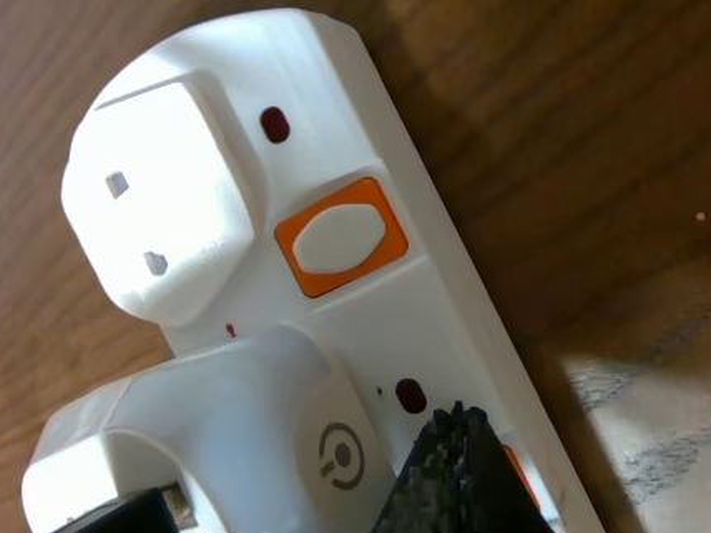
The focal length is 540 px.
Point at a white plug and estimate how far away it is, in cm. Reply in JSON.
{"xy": [150, 191], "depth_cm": 10.8}
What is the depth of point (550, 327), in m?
0.111
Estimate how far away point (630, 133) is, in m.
0.098
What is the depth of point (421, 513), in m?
0.067
